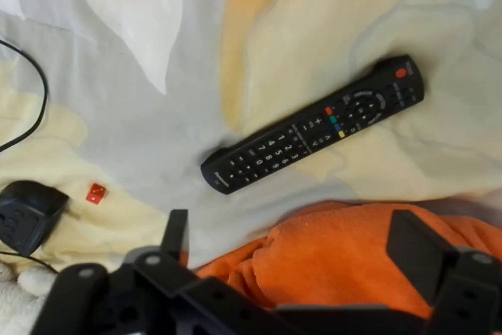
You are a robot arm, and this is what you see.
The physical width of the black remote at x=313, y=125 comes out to 4.3 centimeters.
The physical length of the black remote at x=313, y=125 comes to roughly 21.0 centimeters.
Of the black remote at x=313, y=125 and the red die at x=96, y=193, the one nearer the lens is the black remote.
